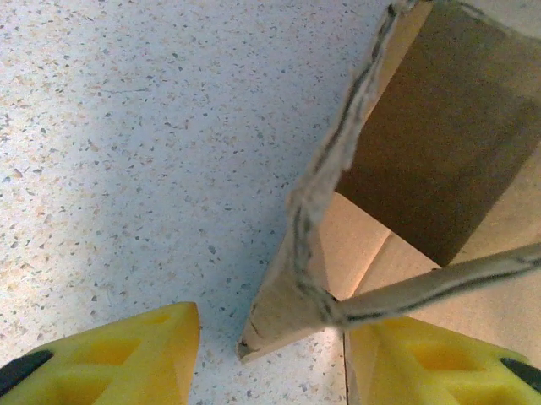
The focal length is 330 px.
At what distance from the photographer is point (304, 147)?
0.231m

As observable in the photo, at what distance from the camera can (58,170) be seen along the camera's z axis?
183mm

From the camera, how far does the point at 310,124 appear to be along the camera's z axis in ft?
0.785

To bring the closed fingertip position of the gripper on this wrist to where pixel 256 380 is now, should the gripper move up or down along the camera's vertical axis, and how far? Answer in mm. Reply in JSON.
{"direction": "down", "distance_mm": 59}

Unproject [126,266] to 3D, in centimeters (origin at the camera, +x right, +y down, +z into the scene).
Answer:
(-7.7, 3.4, 17.4)

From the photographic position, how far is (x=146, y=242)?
0.594 ft

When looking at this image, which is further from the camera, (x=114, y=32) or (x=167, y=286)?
(x=114, y=32)

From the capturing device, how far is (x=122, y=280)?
17.1 centimetres

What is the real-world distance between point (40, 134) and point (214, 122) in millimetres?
101

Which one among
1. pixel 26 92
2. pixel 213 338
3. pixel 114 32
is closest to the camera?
pixel 213 338

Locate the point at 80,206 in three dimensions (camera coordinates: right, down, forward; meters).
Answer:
(-0.104, 0.002, 0.179)

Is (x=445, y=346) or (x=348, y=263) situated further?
(x=348, y=263)

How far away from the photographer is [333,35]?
0.279 metres

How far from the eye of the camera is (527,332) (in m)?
0.222

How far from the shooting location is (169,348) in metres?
0.071

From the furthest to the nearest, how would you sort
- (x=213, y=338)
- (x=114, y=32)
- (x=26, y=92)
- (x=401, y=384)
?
(x=114, y=32) > (x=26, y=92) > (x=213, y=338) > (x=401, y=384)

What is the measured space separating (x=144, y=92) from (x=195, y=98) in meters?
0.033

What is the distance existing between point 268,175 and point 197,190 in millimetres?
47

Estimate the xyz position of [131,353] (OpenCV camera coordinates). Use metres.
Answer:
(-0.029, 0.031, 0.067)

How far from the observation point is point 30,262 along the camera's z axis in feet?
0.536

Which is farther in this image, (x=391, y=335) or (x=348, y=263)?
(x=348, y=263)

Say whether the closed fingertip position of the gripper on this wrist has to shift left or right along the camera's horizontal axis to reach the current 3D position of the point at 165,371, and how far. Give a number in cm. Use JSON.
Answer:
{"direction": "left", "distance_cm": 2.3}

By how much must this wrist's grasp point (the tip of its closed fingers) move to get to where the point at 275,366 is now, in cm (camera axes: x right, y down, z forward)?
(0.2, 5.4, 8.2)

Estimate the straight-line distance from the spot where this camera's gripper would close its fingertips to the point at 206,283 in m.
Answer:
0.096

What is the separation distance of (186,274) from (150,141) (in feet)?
0.281

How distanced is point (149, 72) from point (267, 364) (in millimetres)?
198

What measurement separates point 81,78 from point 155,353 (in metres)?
0.204
